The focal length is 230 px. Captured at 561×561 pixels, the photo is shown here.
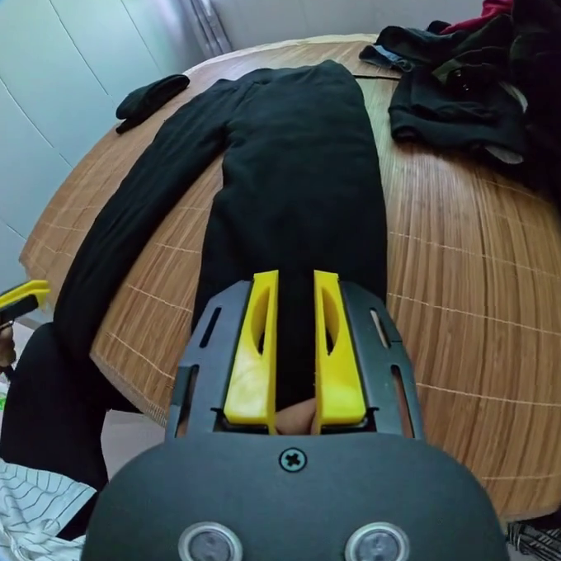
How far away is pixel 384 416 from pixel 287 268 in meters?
0.171

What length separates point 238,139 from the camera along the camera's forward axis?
34.3 centimetres

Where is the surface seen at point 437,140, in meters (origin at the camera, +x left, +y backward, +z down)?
(-0.236, -0.266, -0.219)

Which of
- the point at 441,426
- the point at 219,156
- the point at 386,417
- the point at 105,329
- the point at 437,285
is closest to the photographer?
the point at 386,417

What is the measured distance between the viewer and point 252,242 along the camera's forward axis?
0.236 meters

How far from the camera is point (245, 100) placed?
0.447 m

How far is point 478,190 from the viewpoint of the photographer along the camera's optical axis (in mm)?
226

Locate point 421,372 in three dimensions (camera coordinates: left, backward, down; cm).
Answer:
(-11.8, -16.2, 7.7)

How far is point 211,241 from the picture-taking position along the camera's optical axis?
255mm

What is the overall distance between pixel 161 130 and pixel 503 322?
28.49 inches

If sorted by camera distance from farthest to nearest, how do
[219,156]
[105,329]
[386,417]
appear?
1. [219,156]
2. [105,329]
3. [386,417]

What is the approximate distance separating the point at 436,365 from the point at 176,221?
37.7cm

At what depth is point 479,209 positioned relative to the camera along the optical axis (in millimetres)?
213

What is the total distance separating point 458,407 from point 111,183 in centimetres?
81.3

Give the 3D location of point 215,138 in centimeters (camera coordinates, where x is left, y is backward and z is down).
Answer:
(12.8, -38.9, -27.1)

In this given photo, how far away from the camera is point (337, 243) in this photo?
0.219 meters

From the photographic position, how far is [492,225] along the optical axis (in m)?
0.200

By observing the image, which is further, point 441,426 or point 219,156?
point 219,156

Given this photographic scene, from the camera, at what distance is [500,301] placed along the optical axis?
163 mm

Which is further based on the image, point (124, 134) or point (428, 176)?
point (124, 134)

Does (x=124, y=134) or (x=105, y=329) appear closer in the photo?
(x=105, y=329)

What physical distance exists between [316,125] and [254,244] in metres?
0.228

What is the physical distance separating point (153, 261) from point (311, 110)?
0.356 meters
